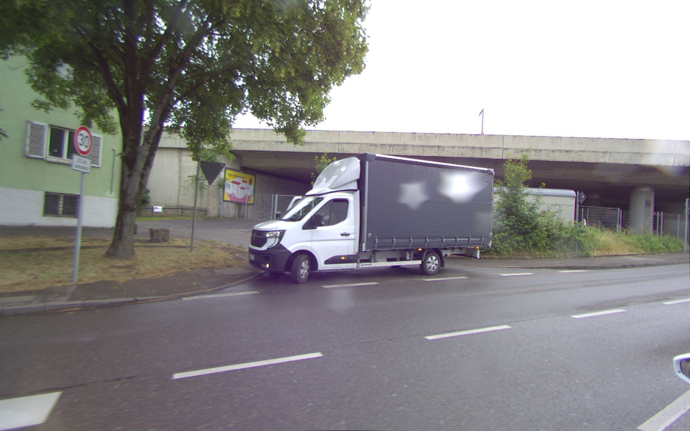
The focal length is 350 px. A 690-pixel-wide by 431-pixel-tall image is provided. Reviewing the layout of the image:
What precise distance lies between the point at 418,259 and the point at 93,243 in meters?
9.71

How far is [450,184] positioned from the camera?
10.8 meters

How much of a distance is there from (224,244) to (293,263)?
5734 millimetres

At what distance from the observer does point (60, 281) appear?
726 centimetres

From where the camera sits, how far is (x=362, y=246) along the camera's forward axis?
932 cm

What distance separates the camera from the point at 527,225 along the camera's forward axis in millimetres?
16149

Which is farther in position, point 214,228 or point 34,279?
point 214,228

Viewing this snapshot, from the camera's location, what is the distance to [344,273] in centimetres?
939

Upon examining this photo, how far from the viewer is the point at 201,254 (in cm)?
1048

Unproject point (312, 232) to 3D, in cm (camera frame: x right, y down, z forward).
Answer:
(-85, 35, 865)

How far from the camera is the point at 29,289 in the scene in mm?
6619

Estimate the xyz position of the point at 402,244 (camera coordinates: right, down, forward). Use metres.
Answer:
(1.56, 0.71, 9.98)

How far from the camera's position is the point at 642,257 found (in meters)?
15.5

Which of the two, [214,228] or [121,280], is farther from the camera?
[214,228]

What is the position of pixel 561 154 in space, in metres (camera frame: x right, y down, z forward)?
(15.74, -4.52, 26.02)

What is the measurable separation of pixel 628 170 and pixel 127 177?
33407 millimetres

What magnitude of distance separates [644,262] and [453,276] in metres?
10.8

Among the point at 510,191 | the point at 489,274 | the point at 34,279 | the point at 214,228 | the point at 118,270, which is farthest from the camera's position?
the point at 214,228

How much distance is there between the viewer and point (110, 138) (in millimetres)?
15737

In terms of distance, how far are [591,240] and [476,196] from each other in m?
10.1

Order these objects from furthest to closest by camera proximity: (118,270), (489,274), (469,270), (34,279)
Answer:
(469,270)
(489,274)
(118,270)
(34,279)

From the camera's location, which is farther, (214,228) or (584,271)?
(214,228)

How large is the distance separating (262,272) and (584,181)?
3114cm
